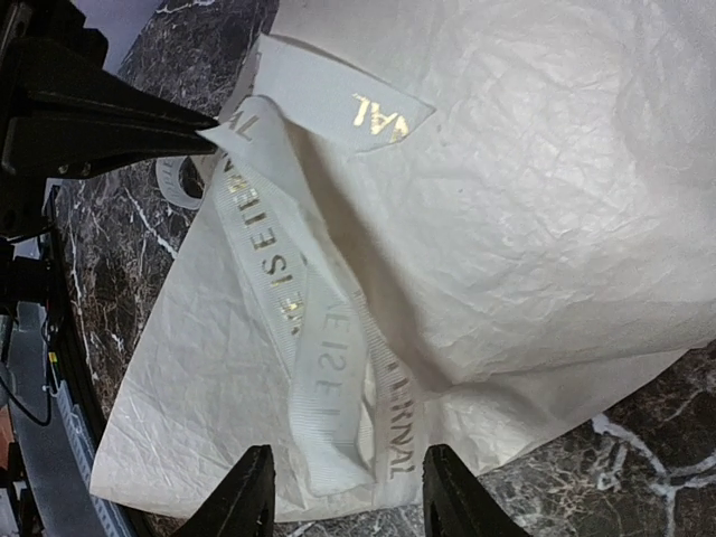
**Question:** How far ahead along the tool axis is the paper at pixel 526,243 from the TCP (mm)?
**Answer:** 24 mm

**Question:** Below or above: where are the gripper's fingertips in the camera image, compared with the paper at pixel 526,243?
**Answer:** below

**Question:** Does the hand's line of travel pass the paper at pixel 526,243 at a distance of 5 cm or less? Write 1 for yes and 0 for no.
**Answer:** 0

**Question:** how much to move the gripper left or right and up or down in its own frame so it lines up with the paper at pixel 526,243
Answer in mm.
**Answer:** right: 46 mm; up: 54 mm

